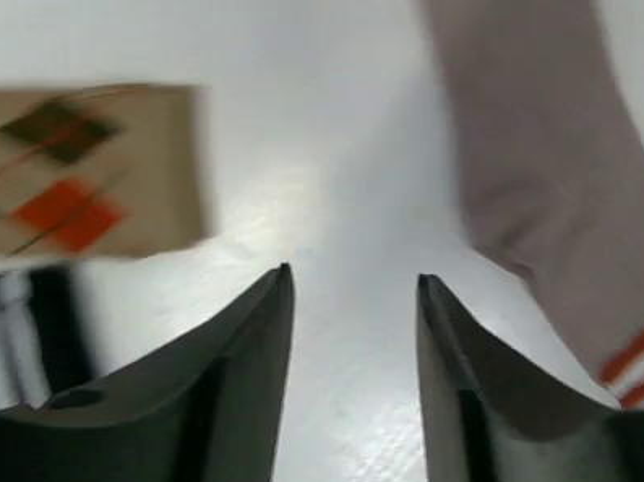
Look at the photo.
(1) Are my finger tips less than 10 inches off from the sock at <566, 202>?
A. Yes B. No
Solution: A
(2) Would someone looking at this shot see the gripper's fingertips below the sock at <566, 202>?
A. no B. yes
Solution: B
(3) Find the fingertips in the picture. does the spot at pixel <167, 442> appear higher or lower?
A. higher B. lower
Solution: B
